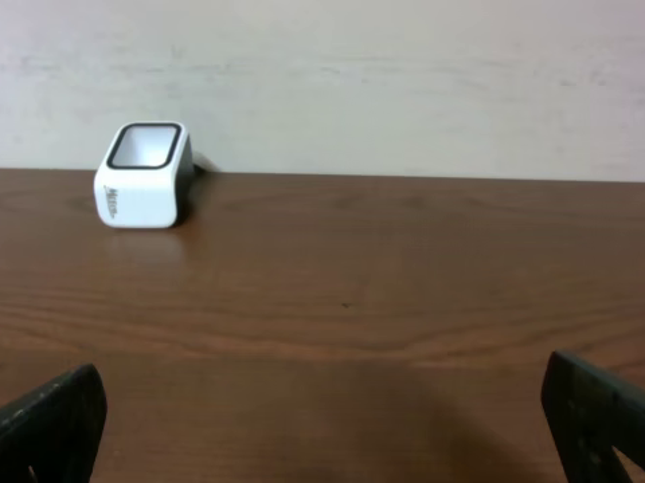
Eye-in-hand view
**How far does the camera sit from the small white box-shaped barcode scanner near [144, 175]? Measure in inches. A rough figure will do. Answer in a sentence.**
The depth of the small white box-shaped barcode scanner near [144, 175] is 18in.

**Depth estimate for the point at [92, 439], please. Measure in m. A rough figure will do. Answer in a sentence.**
Measured from the camera, the point at [92, 439] is 0.09m away.

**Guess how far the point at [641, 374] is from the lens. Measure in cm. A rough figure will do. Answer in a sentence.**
The camera sees the point at [641, 374] at a depth of 32cm.

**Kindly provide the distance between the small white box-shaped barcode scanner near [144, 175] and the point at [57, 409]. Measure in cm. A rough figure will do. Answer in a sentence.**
The distance from the small white box-shaped barcode scanner near [144, 175] to the point at [57, 409] is 42cm.

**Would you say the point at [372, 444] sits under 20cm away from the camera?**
No

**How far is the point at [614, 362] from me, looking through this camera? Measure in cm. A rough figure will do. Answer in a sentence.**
Looking through the camera, the point at [614, 362] is about 33cm away.

